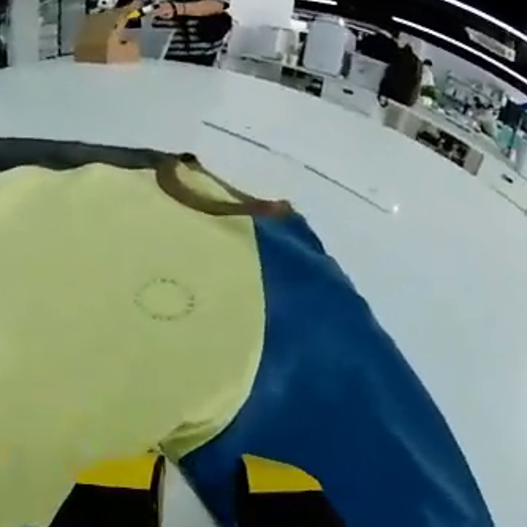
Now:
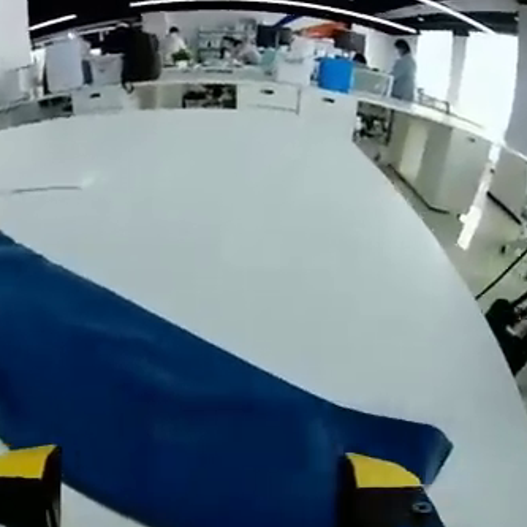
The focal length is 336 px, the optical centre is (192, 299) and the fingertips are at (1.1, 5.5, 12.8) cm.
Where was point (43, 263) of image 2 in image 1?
[366, 312]
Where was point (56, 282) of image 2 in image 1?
[375, 346]
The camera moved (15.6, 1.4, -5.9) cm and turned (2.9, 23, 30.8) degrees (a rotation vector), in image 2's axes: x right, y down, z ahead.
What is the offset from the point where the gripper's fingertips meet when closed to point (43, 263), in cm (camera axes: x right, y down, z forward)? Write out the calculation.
In image 1: (366, 312)
Lens distortion: too large to triangulate
Estimated depth ≈ 28.5 cm
Right of the camera ≈ -13.6 cm
Down from the camera ≈ -3.3 cm
Offset = (right, down, depth) − fingertips = (-13.6, -3.3, 28.5) − (1.1, 5.5, 12.8) = (-14.7, -8.8, 15.7) cm
Between the fingers? no
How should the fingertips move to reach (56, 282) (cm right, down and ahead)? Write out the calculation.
In image 1: (375, 346)
Lens distortion: too large to triangulate
Estimated depth ≈ 26.4 cm
Right of the camera ≈ -11.4 cm
Down from the camera ≈ -1.4 cm
Offset = (right, down, depth) − fingertips = (-11.4, -1.4, 26.4) − (1.1, 5.5, 12.8) = (-12.5, -6.9, 13.6) cm
Between the fingers? no
